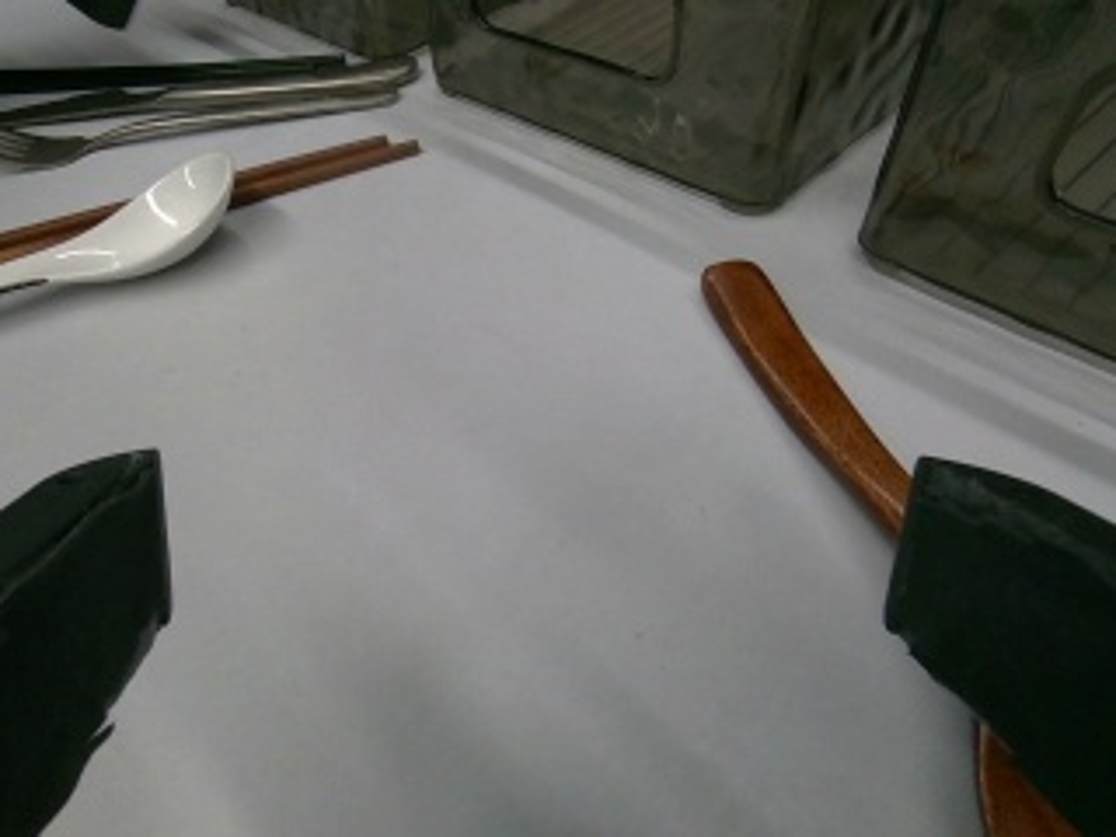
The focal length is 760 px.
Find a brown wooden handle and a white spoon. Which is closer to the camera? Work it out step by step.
Brown wooden handle: pixel (765, 336), depth ≈ 18.2 cm
White spoon: pixel (158, 228), depth ≈ 24.1 cm
Depths: 18.2 < 24.1
Closer to the camera: brown wooden handle
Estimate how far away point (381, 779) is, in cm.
13.6
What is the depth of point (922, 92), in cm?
16.5
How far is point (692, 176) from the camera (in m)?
0.227
